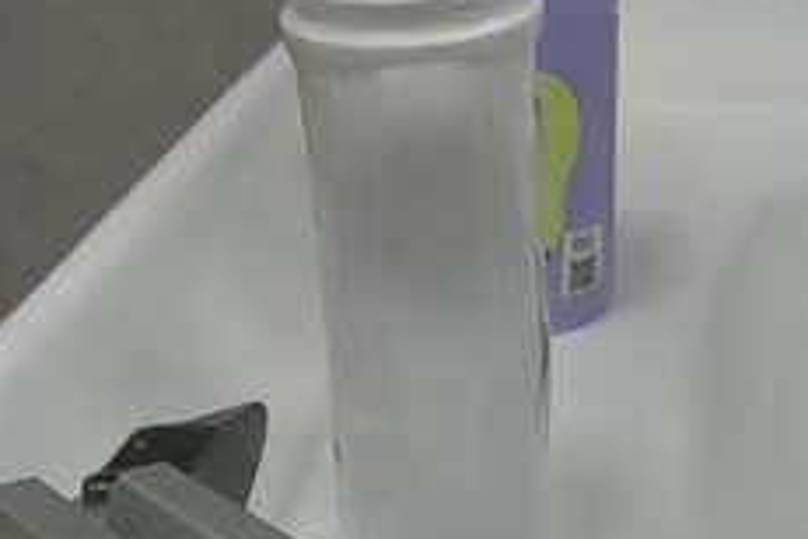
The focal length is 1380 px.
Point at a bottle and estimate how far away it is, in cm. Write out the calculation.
Pixel: (410, 19)
Opposite edges: (308, 162), (532, 157)
Size in the image = sqrt((532 - 308)^2 + (162 - 157)^2) = 224 px
True size: about 3.5 cm
Depth = focal length * true size / size in the image = 1380 * 3.5 / 224 = 21.6 cm
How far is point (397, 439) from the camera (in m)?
0.23
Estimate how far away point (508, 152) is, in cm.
21.2
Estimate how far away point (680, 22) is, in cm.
50.4
